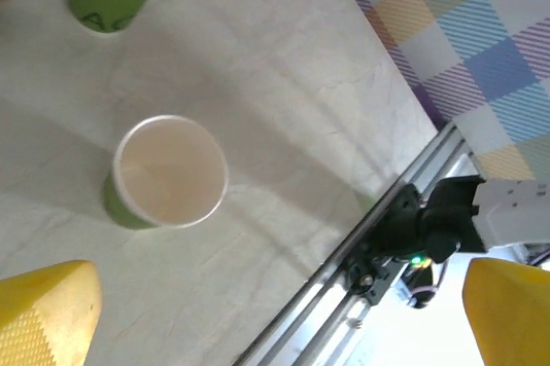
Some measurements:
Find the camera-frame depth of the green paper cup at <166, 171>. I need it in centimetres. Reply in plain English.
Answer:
The estimated depth of the green paper cup at <166, 171> from the camera is 37.9 cm.
